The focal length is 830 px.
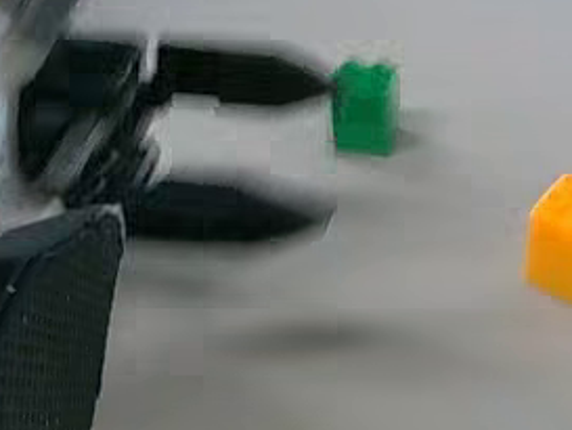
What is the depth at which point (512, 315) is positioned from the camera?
12.68 inches

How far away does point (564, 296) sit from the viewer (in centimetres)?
32.6

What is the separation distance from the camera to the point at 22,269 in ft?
0.25

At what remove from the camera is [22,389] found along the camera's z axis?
0.07 metres

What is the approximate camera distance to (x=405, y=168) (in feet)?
1.35

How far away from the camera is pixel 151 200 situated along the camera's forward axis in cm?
28.3

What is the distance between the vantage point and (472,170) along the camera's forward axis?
406mm

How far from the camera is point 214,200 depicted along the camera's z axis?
0.28 metres
